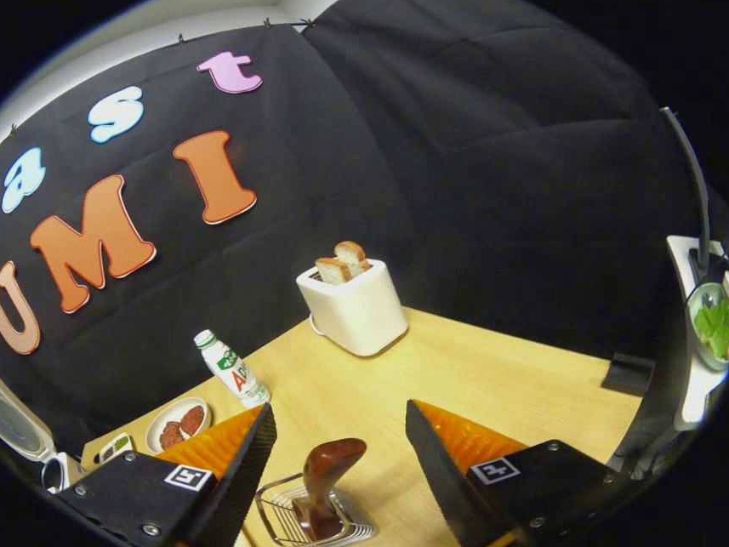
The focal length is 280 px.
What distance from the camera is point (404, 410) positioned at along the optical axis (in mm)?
325

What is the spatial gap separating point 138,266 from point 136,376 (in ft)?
1.25

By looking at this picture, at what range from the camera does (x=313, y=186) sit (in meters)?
0.79

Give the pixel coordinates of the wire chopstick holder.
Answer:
(285, 513)

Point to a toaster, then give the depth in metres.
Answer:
(355, 307), 0.413 metres

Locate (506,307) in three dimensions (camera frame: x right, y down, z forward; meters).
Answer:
(0.468, 0.118, 0.800)

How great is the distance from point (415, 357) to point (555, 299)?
537 mm

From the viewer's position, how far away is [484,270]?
812mm

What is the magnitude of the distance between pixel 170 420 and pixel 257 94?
109.0 centimetres

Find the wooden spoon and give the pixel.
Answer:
[325,483]

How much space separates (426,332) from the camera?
46.8 centimetres

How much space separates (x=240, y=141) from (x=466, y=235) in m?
0.76

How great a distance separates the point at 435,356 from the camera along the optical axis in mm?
403

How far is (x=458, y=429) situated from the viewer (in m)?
0.10

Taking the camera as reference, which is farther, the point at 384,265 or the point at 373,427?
the point at 384,265

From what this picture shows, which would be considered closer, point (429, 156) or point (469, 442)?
point (469, 442)

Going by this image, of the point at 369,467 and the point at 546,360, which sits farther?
the point at 546,360

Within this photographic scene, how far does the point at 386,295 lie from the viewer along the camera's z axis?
43.7 centimetres

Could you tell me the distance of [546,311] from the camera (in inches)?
27.10

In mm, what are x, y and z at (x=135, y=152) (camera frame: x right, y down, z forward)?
(-615, -401, 478)

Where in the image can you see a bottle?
(231,370)
